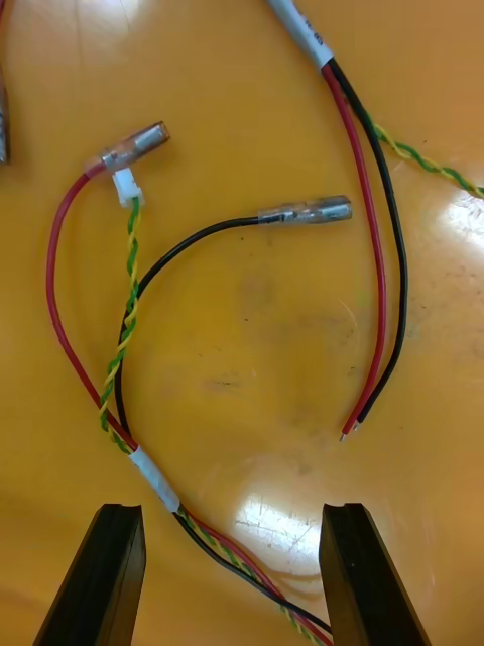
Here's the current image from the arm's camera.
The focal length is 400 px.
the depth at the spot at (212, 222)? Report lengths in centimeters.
10.2
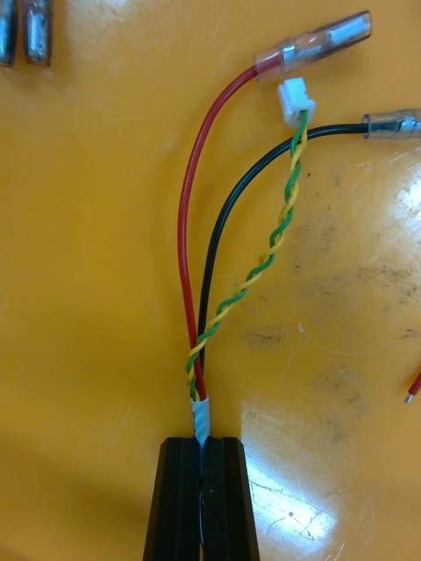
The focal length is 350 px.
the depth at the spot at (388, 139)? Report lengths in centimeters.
7.4
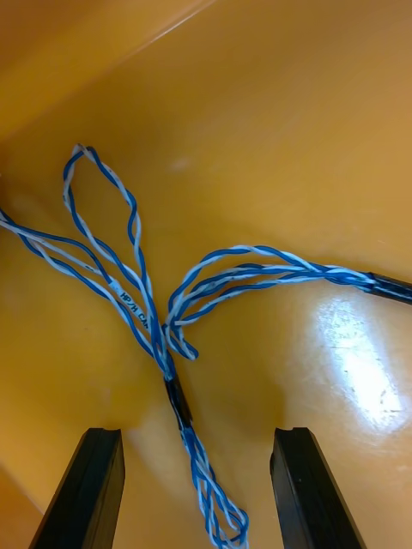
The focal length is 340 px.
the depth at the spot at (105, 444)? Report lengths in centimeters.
9.4
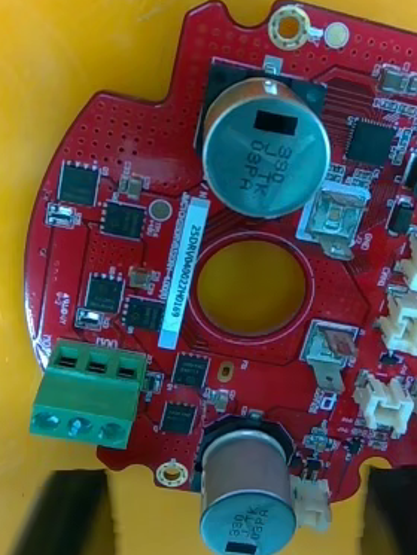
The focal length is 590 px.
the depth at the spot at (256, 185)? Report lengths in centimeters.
7.3
